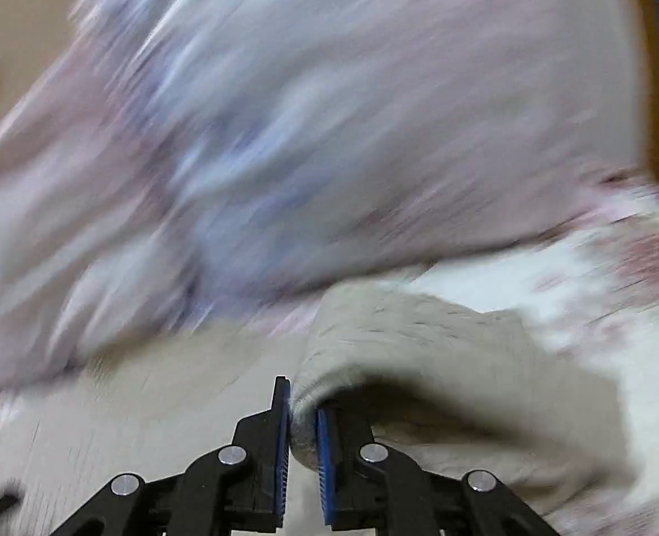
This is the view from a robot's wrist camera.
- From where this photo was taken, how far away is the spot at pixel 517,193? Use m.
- About 0.265 metres.
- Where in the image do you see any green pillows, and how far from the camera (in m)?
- This photo doesn't show any green pillows.
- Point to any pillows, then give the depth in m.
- 275,130, 0.256 metres
